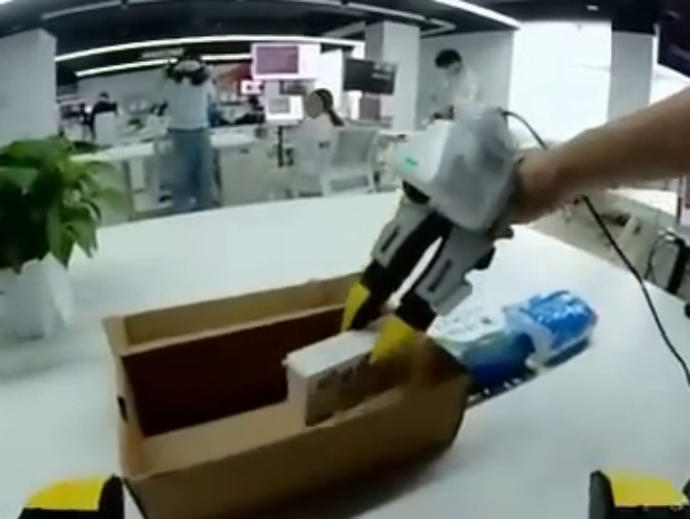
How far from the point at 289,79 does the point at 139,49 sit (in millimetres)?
3978

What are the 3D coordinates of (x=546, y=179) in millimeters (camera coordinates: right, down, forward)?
(150, -63, 276)

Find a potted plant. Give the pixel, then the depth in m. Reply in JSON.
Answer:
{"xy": [8, 223], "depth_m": 0.404}

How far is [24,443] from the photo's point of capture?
30.9 centimetres

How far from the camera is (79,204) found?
0.523 m

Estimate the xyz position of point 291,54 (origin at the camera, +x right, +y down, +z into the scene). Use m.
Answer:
(-0.476, -1.829, 3.282)

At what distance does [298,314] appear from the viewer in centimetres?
41.7

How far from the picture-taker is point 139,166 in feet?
10.456

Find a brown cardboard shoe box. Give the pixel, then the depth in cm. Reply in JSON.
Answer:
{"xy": [223, 469], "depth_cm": 24.0}

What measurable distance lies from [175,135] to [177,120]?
111 mm

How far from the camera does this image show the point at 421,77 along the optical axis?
6.800 meters

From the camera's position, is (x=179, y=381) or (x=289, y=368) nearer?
(x=289, y=368)

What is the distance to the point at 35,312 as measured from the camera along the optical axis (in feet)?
1.588

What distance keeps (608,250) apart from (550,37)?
11.373ft

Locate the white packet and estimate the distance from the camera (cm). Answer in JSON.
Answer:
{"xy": [331, 371], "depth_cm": 29.0}

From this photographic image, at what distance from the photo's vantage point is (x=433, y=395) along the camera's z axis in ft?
1.037

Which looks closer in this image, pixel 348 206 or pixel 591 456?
pixel 591 456

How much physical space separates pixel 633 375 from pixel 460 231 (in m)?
0.404

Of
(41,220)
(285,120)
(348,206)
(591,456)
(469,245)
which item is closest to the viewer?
(469,245)

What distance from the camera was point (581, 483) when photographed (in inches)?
11.76
